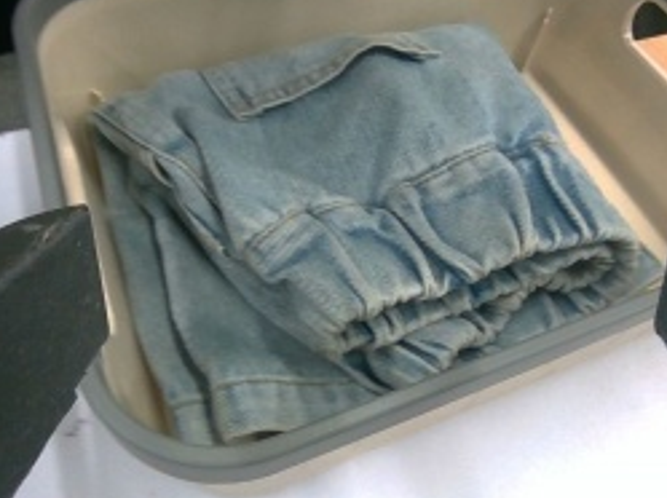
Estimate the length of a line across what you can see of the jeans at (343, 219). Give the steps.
Physical size ≈ 15.9 cm
Endpoints: (158, 263), (576, 166)
Size in pixels = √((576 - 158)² + (263 - 166)²) = 429 px
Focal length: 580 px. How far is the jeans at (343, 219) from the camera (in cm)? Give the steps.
Distance from the camera = focal length · physical size / size in pixels = 580 · 15.9 / 429 = 21.5 cm
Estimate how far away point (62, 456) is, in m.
0.20
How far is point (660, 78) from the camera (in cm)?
27.3
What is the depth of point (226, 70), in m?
0.25
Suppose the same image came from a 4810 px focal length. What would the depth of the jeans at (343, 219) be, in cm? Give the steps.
Distance from the camera = focal length · physical size / size in pixels = 4810 · 15.9 / 429 = 178.3 cm
